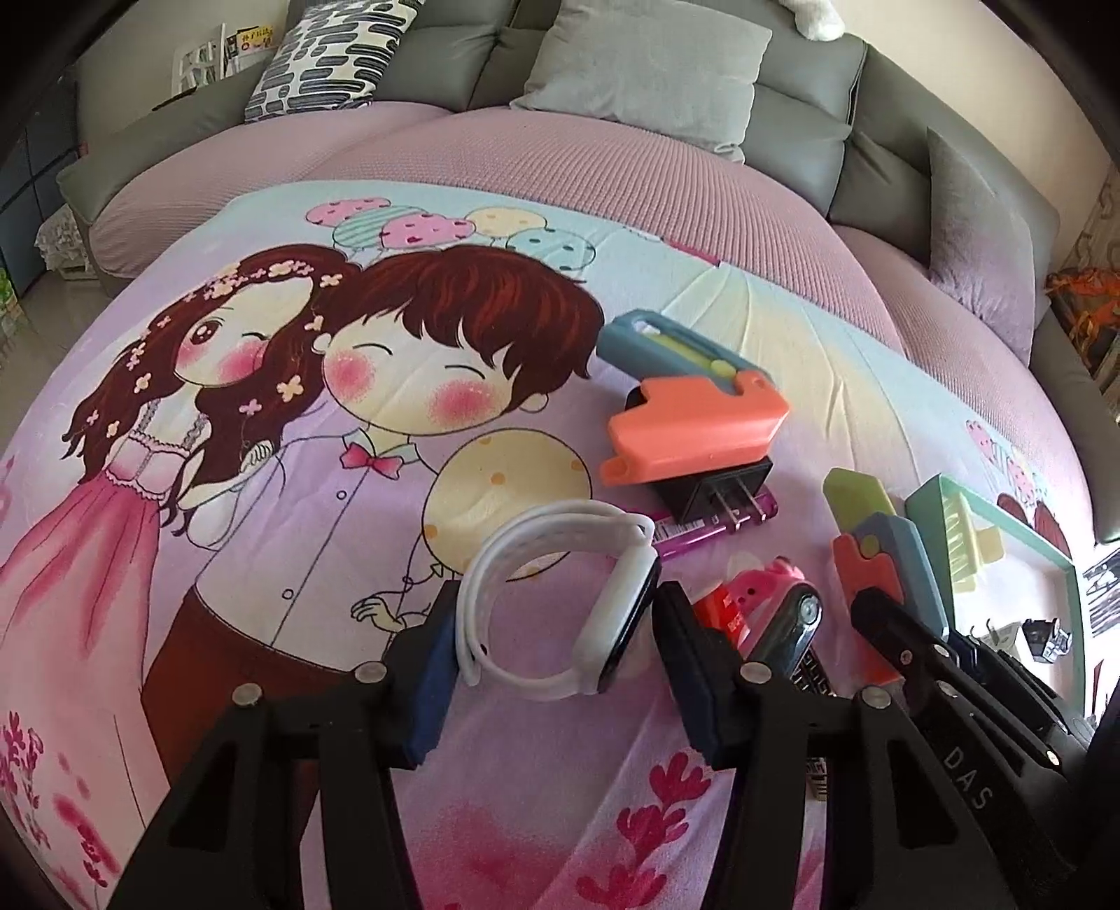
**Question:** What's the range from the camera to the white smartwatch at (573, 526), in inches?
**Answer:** 4.6

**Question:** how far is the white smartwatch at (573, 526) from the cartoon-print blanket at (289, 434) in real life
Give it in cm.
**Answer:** 12.8

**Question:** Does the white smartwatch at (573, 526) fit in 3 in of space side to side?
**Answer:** Yes

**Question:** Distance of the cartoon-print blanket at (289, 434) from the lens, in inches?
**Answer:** 6.1

